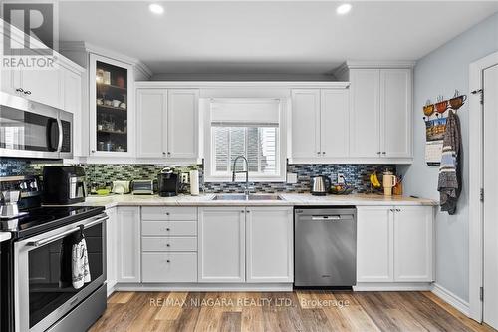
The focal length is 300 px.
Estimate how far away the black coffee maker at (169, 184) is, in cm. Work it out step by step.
Edges: (168, 167), (168, 197)
True size ≈ 33.6 cm
Size in pixels = 197 - 167 = 30 px
Distance from the camera = focal length × true size / size in pixels = 300 × 33.6 / 30 = 336.0 cm
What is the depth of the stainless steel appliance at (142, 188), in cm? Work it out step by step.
Edges: (131, 187), (153, 187)
True size ≈ 25.6 cm
Size in pixels = 153 - 131 = 22 px
Distance from the camera = focal length × true size / size in pixels = 300 × 25.6 / 22 = 349.1 cm
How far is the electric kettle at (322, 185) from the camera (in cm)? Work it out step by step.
Edges: (320, 175), (320, 196)
True size ≈ 23.7 cm
Size in pixels = 196 - 175 = 21 px
Distance from the camera = focal length × true size / size in pixels = 300 × 23.7 / 21 = 338.6 cm
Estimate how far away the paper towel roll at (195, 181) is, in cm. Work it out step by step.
Edges: (194, 170), (195, 196)
True size ≈ 29.6 cm
Size in pixels = √((195 - 194)² + (196 - 170)²) = 26 px
Distance from the camera = focal length × true size / size in pixels = 300 × 29.6 / 26 = 341.5 cm
